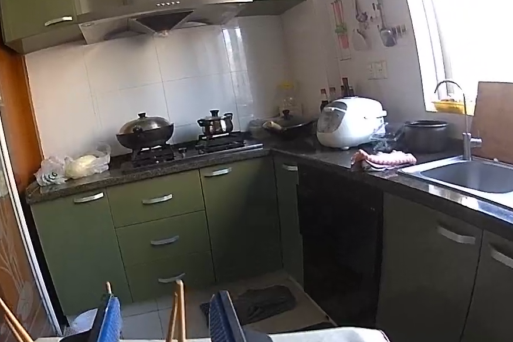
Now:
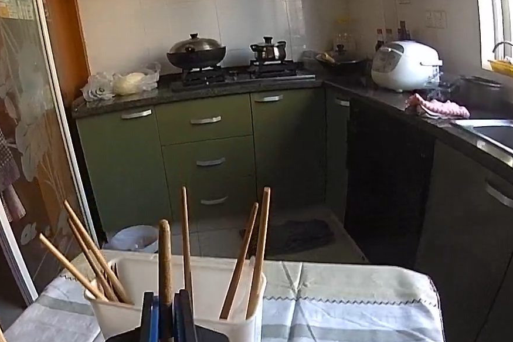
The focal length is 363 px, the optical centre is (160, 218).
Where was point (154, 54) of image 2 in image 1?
[104, 136]
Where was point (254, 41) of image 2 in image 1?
[201, 115]
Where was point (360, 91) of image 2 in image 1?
[307, 154]
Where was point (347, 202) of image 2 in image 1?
[304, 265]
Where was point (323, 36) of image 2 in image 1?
[269, 103]
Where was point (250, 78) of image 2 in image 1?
[198, 153]
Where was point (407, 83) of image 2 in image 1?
[352, 139]
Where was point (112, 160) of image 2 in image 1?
[67, 244]
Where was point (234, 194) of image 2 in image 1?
[191, 269]
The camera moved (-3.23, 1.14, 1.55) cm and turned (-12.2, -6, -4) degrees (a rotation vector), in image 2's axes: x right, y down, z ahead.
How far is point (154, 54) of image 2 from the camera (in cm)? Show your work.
Match in image 1: (104, 136)
Lens distortion: too large to triangulate
Estimated depth ~ 205.1 cm
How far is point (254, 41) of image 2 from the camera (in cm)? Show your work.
Match in image 1: (201, 115)
Lens distortion: too large to triangulate
Estimated depth ~ 199.0 cm
